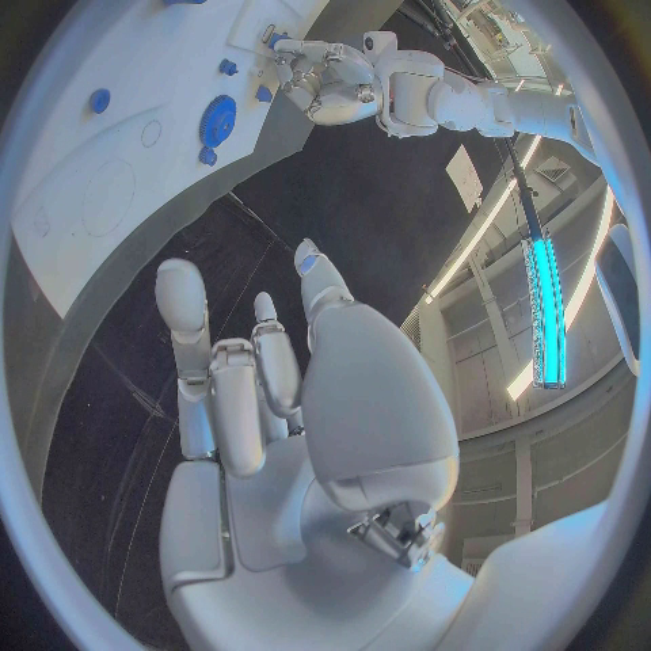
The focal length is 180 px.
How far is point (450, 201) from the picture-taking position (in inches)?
34.22

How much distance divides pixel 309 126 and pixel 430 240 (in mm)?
890

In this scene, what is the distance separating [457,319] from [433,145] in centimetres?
265.8

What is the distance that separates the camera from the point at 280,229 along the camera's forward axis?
97.2cm

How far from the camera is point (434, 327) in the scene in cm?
228.4

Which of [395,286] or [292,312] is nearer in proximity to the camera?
[292,312]

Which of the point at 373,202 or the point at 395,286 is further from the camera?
the point at 395,286

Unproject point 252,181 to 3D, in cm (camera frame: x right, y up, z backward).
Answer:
(-35.9, 62.8, -84.0)

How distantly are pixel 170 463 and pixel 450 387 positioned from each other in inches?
116.40

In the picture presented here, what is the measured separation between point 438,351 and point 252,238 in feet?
7.900

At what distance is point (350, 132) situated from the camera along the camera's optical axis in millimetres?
740

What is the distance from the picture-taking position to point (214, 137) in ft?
0.557

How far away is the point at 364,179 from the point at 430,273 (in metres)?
0.656

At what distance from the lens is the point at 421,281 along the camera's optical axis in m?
1.104

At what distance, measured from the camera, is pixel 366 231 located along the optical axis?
97.7 centimetres

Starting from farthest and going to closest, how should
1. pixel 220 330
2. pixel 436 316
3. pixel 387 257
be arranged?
1. pixel 436 316
2. pixel 387 257
3. pixel 220 330

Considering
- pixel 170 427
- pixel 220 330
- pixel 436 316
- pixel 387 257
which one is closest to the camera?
pixel 170 427

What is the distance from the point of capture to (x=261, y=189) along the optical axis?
0.867m

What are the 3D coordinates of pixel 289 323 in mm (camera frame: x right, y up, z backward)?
(-145, 6, -891)

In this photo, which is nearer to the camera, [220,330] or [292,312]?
[220,330]

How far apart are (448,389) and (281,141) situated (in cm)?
270.7

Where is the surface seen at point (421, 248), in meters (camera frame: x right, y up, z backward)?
(0.644, 0.384, -1.010)

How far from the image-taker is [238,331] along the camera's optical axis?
0.742 metres
